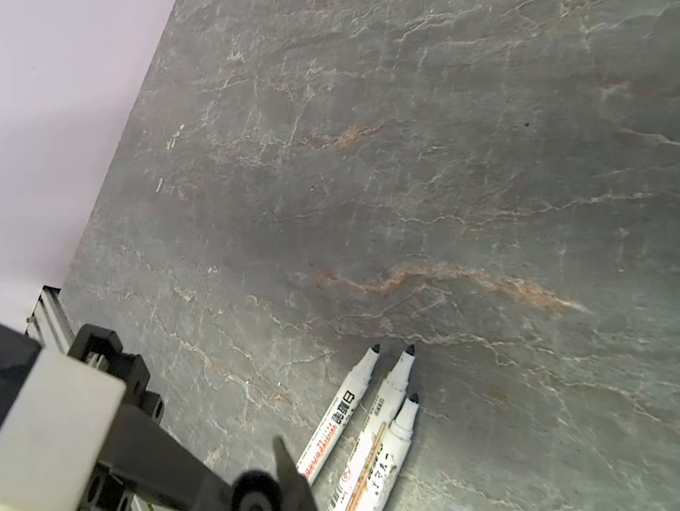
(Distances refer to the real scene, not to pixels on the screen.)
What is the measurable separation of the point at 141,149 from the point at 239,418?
14.70 inches

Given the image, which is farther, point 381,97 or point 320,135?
point 320,135

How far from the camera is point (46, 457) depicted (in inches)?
3.31

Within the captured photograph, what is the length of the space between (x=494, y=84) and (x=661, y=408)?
0.573 ft

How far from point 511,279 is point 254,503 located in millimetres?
209

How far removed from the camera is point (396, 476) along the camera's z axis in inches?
10.50

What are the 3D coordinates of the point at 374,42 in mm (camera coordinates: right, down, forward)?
(23, -152, 357)

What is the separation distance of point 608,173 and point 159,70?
0.538m

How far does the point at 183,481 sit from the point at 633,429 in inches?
7.29

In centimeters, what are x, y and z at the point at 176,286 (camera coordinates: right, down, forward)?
(-16.6, 2.9, 44.2)

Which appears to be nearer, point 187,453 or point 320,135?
point 187,453

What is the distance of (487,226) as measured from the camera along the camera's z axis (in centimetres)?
27.6

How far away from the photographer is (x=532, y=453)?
9.38 inches

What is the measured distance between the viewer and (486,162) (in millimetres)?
285

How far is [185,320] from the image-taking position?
16.59 inches

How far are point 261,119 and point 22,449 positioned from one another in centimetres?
37.3

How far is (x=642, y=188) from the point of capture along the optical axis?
0.239m

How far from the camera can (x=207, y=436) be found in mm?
369

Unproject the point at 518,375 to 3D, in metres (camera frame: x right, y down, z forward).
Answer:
(0.084, 0.054, 0.249)

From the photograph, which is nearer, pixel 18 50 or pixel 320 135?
pixel 320 135

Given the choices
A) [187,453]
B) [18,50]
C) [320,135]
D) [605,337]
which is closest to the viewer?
[187,453]

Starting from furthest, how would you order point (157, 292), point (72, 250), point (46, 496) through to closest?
point (72, 250), point (157, 292), point (46, 496)

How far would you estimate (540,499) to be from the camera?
23.2cm
